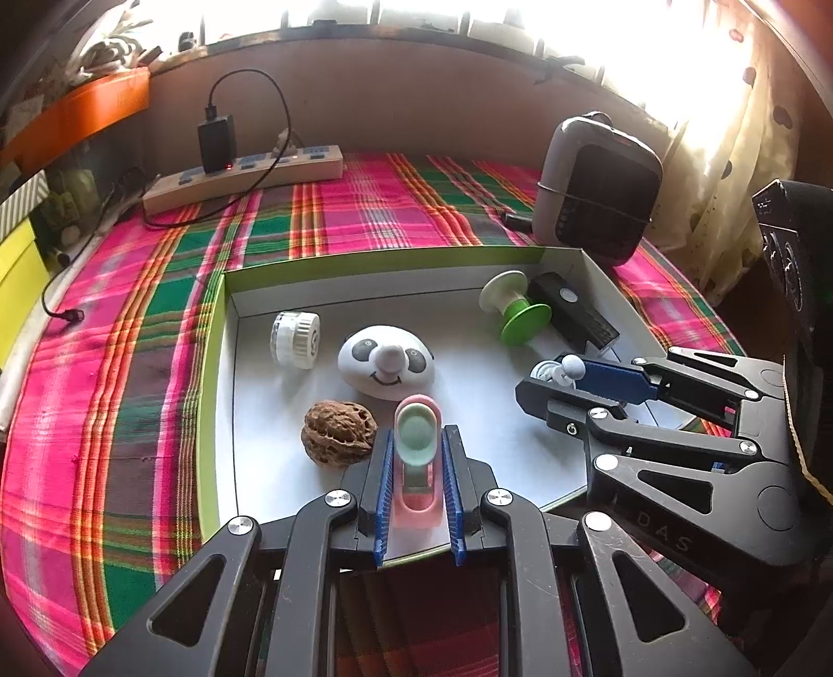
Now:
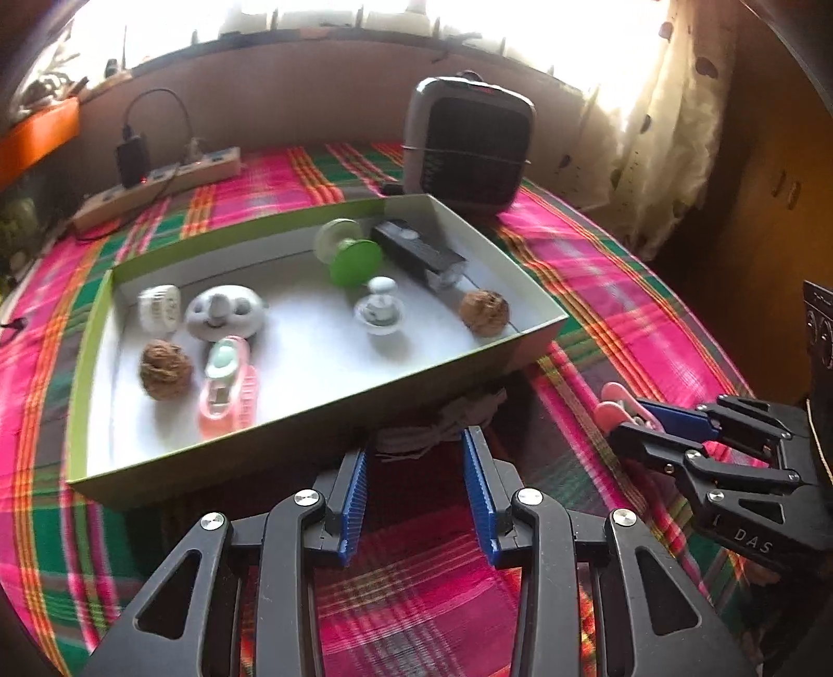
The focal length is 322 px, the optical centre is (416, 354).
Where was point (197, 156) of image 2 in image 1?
[291, 149]
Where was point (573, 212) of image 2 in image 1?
[668, 264]
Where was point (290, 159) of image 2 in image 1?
[395, 167]
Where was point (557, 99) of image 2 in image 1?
[646, 133]
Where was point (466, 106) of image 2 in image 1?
[609, 157]
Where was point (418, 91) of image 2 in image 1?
[561, 131]
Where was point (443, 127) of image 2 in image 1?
[585, 174]
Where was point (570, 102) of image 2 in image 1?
[657, 137]
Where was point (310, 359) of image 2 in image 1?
[486, 428]
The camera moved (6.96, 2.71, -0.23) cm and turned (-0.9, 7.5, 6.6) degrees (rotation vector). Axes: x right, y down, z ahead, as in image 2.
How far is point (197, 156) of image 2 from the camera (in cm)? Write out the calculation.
In image 1: (291, 149)
Lens distortion: too large to triangulate
Estimated depth ≈ 28.5 cm
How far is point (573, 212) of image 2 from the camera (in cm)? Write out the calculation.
In image 1: (668, 264)
Lens distortion: too large to triangulate
Estimated depth ≈ 38.1 cm
